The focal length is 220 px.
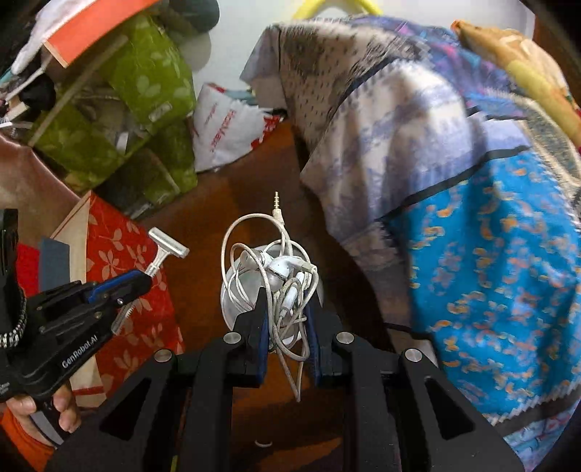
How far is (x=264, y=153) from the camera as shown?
0.762m

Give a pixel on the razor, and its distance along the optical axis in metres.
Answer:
[165, 250], 0.186 metres

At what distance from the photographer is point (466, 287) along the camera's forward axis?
0.418 feet

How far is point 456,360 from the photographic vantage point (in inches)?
5.06

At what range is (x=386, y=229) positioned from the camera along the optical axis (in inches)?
7.54

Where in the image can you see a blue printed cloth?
[490, 272]

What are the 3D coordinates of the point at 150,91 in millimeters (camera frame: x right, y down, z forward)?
(-286, -322, 339)

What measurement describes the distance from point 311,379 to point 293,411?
0.341 feet

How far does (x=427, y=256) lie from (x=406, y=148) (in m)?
0.087

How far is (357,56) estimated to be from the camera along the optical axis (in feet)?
0.469

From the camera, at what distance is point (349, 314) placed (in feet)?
1.693

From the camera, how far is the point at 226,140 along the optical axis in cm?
69.4

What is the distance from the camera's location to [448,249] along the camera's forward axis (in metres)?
0.141

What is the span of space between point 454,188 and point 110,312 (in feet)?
0.869

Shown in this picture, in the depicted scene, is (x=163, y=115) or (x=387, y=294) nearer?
(x=387, y=294)

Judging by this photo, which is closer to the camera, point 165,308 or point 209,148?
point 165,308

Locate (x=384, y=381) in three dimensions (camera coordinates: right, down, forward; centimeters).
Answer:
(3.6, 5.0, 6.2)

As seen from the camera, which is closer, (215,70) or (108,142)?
(108,142)
